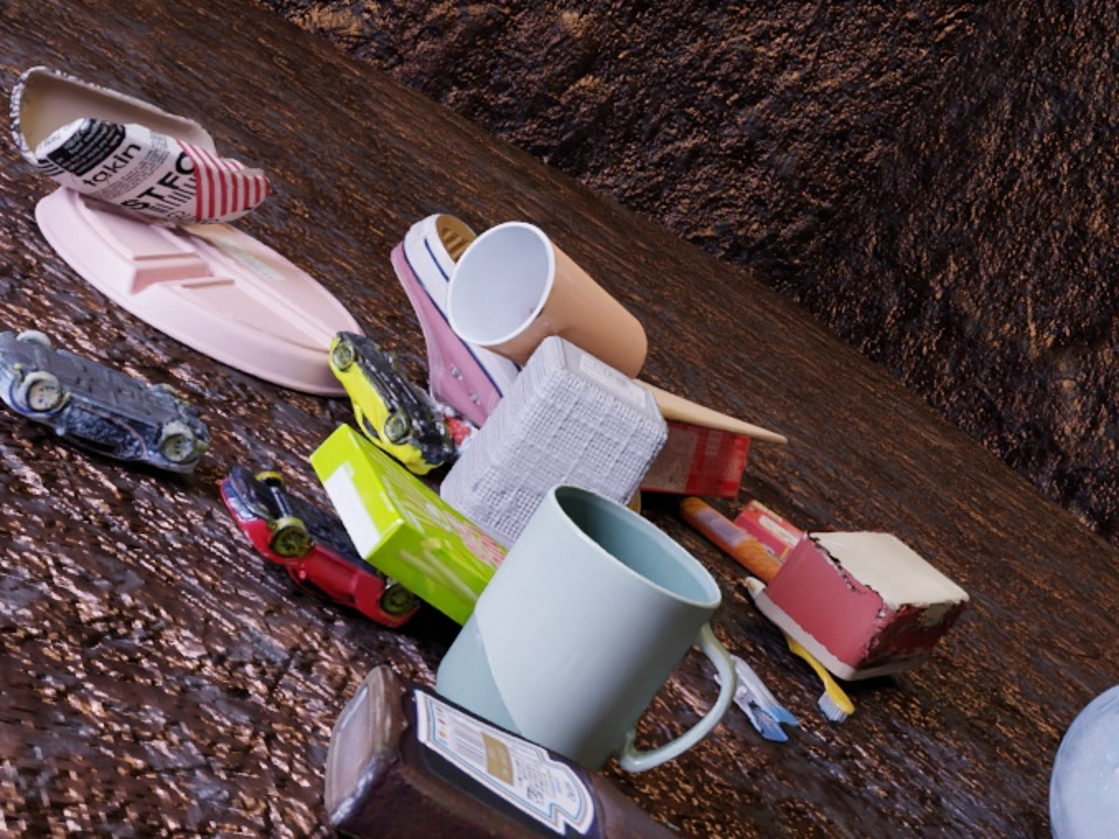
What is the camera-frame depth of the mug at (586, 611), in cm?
63.3
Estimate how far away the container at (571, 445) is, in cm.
86.2
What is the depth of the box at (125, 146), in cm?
93.0
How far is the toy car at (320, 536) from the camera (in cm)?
66.8
